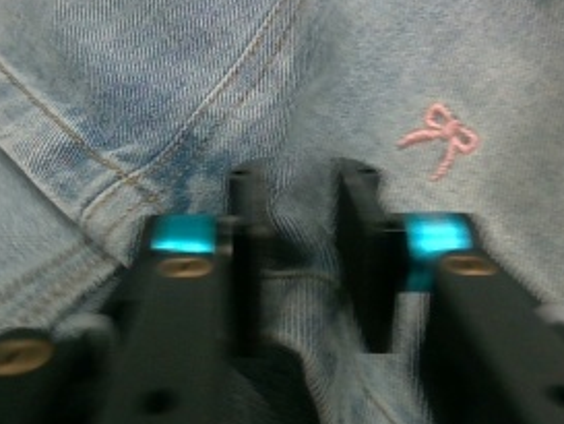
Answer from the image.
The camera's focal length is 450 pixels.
The point at x=112, y=149 to the small pink embroidered bow near x=441, y=133, how far? Reply in plain English.
The distance is about 0.095 meters.
distance from camera to the point at x=408, y=17? Reply in plain English.
It's about 0.138 meters away.
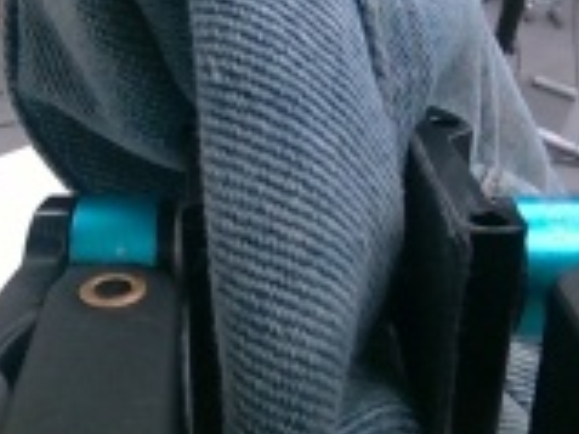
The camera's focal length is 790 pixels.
The cloth near x=282, y=89 to the point at x=264, y=260, how far? Reply in plain English.
The distance is about 0.017 meters.
distance from camera to the cloth near x=282, y=89? Reply in plain English.
It's about 0.076 meters away.
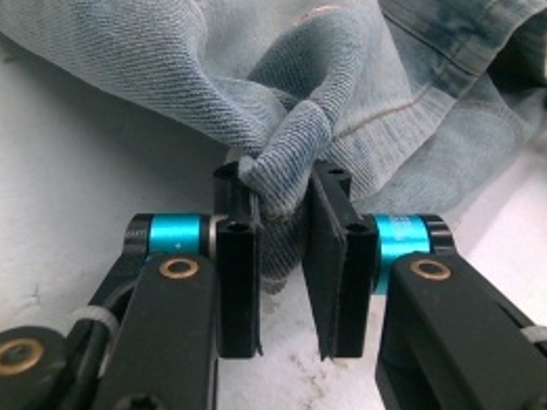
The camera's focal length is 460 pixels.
The point at x=110, y=141 to the point at x=510, y=99, how far? Reply in plain English.
The distance is about 0.214 meters.
distance from camera to the point at x=227, y=107? Reply in plain English.
It's about 0.100 meters away.
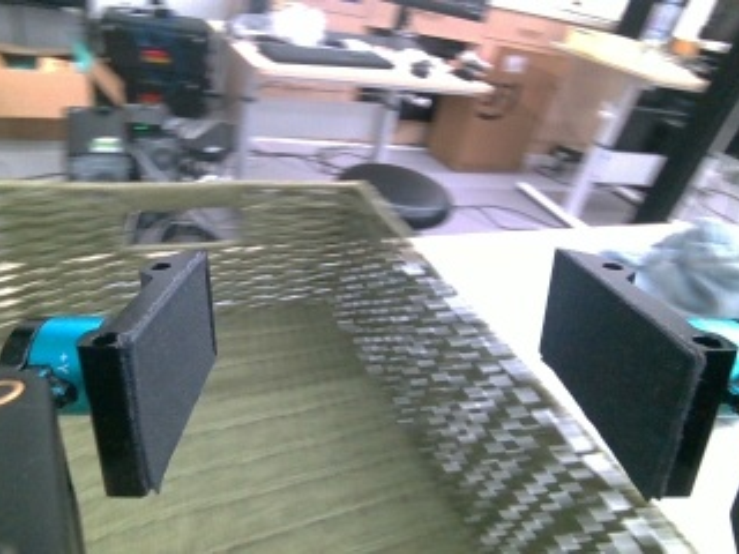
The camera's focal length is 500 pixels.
The point at x=426, y=167 to the basket near x=308, y=382, how far? Reply in plain English.
The distance is about 2.451 meters.
distance from camera to the basket near x=308, y=382? Reply in plain English.
It's about 0.365 meters away.
